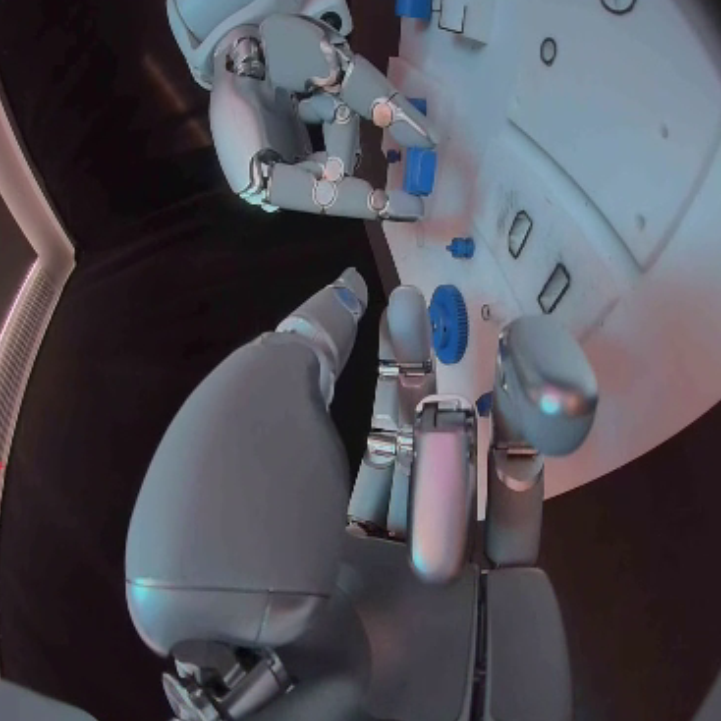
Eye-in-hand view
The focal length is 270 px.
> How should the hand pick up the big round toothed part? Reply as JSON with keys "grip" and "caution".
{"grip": "pinch the rim from opposite sides with thumb and fingertips", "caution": "use light force and avoid knocking the smaller blue parts nearby"}
> distance from camera to the blue gear at (446, 321)? Use centimetres. Roughly is fine. Reply in plain English.
It's 24 centimetres away.
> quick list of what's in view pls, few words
Two robot hands, blue plastic parts, white table
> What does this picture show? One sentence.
Two grey robot hands are over a white surface with blue plastic parts on it, against a dark background.
